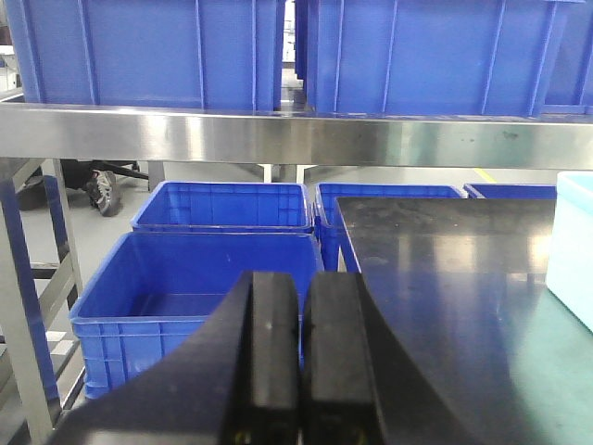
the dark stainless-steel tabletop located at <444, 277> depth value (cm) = 41.5
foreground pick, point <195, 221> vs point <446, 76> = point <446, 76>
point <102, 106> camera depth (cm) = 57.5
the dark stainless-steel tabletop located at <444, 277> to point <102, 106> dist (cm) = 44.8
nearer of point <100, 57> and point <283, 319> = point <283, 319>
